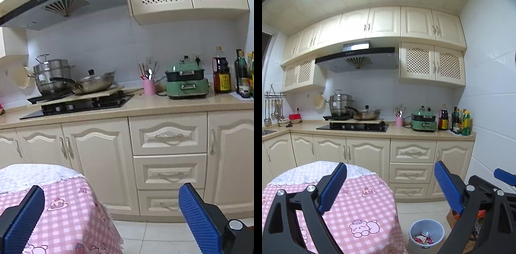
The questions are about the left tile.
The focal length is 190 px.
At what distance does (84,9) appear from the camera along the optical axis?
1.33 m

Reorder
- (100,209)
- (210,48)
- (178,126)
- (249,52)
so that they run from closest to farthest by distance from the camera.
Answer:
(100,209)
(178,126)
(249,52)
(210,48)

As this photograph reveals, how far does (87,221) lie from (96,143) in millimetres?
734

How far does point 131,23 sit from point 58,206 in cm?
139.2

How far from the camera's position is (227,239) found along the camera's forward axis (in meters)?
0.07

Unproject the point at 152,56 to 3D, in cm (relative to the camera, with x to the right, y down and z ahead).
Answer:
(19.6, -53.8, 140.9)

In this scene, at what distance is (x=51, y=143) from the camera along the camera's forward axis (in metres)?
1.17

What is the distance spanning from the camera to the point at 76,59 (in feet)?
5.08

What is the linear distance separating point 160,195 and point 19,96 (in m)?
1.67

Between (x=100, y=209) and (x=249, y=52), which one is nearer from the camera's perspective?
(x=100, y=209)

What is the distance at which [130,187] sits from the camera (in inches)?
44.99

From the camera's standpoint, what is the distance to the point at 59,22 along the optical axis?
1.48 m

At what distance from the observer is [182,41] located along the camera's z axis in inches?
52.15

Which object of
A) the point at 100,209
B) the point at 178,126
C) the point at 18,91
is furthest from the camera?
the point at 18,91

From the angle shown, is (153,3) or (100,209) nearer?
(100,209)

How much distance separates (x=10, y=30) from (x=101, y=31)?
0.84 meters

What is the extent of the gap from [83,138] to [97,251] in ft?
2.57

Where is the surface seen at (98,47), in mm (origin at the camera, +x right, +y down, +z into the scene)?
(-225, -653, 1477)

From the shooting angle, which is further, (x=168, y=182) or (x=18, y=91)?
(x=18, y=91)

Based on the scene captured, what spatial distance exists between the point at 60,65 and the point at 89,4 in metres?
0.53

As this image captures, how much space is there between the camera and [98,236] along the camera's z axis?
1.294 ft

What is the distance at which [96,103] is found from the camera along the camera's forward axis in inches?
52.28

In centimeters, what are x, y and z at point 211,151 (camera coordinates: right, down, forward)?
(44.8, 12.7, 95.8)
